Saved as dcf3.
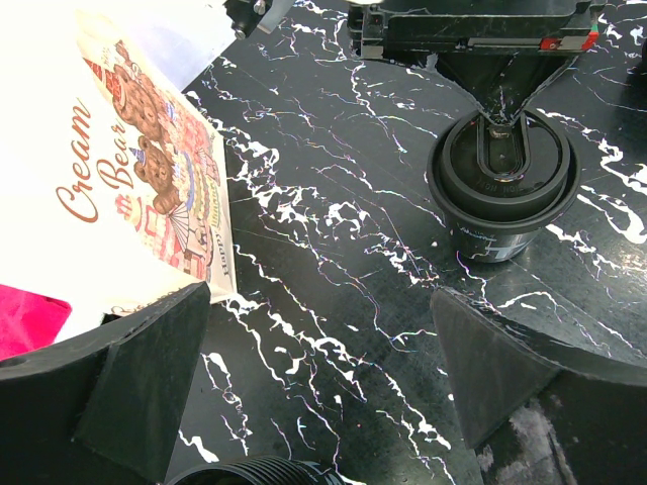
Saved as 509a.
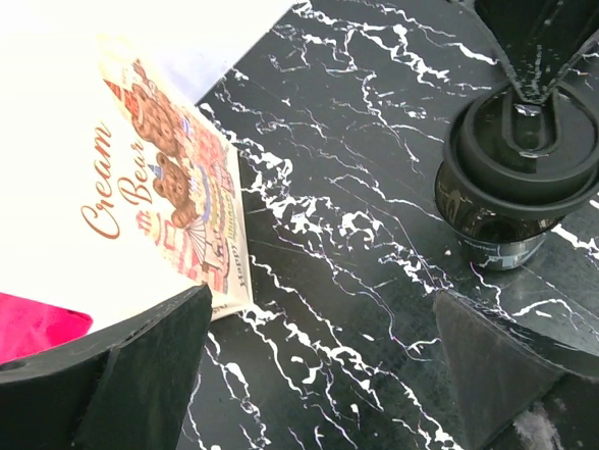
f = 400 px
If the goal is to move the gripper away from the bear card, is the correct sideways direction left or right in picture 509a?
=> Right.
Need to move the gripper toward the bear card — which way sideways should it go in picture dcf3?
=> Left.
